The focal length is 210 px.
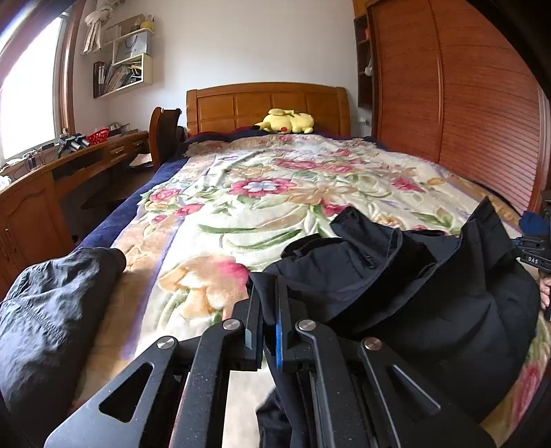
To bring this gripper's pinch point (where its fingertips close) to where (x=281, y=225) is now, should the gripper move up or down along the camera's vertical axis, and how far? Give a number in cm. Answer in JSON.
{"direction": "up", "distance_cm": 4.7}

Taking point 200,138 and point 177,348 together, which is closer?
point 177,348

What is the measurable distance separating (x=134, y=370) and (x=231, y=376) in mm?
157

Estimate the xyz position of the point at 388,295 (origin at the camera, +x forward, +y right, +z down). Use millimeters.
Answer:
(180, 117, 63)

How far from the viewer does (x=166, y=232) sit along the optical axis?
414mm

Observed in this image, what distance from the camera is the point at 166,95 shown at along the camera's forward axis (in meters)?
1.417

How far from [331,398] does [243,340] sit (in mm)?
40

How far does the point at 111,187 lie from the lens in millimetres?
1016

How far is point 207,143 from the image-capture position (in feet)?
4.338

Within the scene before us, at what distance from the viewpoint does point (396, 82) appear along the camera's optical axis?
1.019 m

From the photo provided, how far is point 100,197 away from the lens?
925 mm

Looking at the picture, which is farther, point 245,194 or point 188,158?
point 188,158

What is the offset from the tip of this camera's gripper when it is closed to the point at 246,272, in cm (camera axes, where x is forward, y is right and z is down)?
(17.7, -3.5, 2.5)

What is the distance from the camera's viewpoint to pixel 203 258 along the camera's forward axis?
339 millimetres

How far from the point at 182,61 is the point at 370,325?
209.3 cm

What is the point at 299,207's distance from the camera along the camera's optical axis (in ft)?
1.630

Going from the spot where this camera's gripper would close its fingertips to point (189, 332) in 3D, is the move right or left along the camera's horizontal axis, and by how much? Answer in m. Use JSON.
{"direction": "left", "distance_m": 0.093}

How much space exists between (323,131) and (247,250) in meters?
1.482

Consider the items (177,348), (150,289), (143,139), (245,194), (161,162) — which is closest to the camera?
(177,348)

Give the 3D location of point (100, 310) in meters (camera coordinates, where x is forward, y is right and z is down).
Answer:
(0.208, -0.234, 0.108)

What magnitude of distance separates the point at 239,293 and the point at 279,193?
0.363 m

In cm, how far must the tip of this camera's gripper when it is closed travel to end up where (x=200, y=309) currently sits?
16.0

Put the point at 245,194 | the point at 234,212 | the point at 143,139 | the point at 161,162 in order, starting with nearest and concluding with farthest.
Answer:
1. the point at 234,212
2. the point at 245,194
3. the point at 161,162
4. the point at 143,139

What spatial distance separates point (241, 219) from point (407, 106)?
1376 mm

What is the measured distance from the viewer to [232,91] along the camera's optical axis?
1.447m

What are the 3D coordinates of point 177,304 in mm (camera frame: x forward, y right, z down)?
(252, -123, 97)

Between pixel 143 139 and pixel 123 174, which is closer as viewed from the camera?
pixel 123 174
